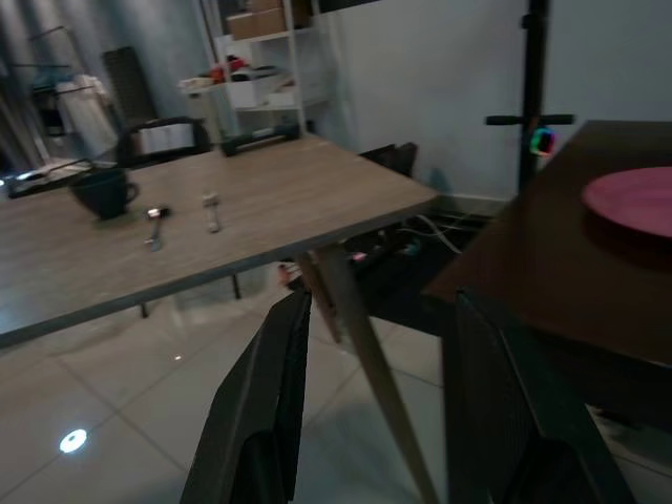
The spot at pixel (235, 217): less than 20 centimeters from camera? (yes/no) no
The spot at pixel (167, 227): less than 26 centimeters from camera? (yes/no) no
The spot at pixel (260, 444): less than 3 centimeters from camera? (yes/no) no
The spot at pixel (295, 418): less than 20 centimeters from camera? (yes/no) yes
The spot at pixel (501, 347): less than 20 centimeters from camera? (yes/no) yes
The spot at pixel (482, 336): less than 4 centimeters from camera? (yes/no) no
